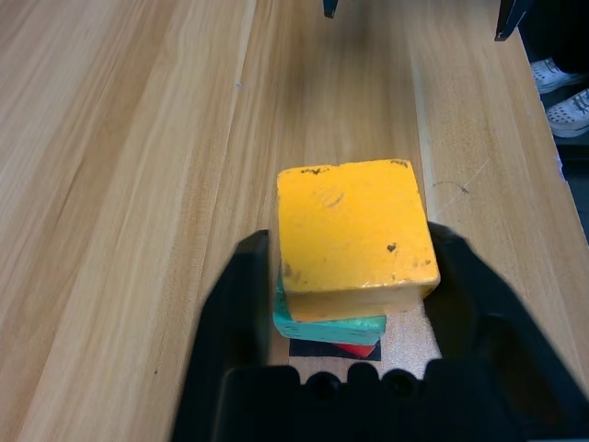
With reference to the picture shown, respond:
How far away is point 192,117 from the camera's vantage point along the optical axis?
0.280 meters

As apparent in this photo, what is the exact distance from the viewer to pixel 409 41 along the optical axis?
30.4 centimetres

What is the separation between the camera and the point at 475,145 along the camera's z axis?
0.253 metres

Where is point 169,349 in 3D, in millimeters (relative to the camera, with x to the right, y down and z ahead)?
(-71, 71, 203)

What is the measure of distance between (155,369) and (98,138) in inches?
7.10

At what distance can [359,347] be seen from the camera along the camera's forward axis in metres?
0.175

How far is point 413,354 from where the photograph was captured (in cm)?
19.5

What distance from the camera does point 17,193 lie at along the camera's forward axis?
0.257 meters

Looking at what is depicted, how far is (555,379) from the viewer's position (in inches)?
2.58

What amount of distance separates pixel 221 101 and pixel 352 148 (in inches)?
4.39

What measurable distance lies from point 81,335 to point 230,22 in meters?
0.284

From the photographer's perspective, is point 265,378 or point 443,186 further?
point 443,186

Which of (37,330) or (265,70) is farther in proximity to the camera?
(265,70)

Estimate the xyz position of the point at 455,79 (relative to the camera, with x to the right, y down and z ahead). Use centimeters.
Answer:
(12.3, -11.1, 28.2)

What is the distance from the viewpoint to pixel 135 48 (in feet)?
1.054

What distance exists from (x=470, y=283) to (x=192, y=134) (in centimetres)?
23.4

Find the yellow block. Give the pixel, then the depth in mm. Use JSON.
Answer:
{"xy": [354, 236], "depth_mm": 101}

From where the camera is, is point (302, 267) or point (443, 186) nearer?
point (302, 267)
